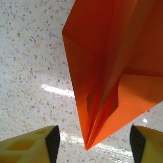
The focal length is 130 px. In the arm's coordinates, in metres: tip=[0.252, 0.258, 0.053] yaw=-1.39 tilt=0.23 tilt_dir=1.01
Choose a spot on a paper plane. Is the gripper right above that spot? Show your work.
Paper plane: at (119, 68)
Spot straight below the gripper: (102, 103)
Gap right in the image: about 0.015 m
Gap up in the image: about 0.042 m
Image right, in the arm's axes = (cos(yaw), sin(yaw)) = (cos(-1.39), sin(-1.39)) = (0.180, -0.984)
Image up, in the arm's axes = (-sin(yaw), cos(yaw)) = (0.984, 0.180)
Move = gap right * image right + gap up * image up = 0.015 * (0.180, -0.984) + 0.042 * (0.984, 0.180) = (0.044, -0.007) m
New position = tip + move = (0.252, 0.258) + (0.044, -0.007) = (0.296, 0.251) m
Distance to move = sqrt(0.044^2 + (-0.007)^2) = 0.045 m
Lined up (within 0.02 m)? 0.045 >= 0.02, so no
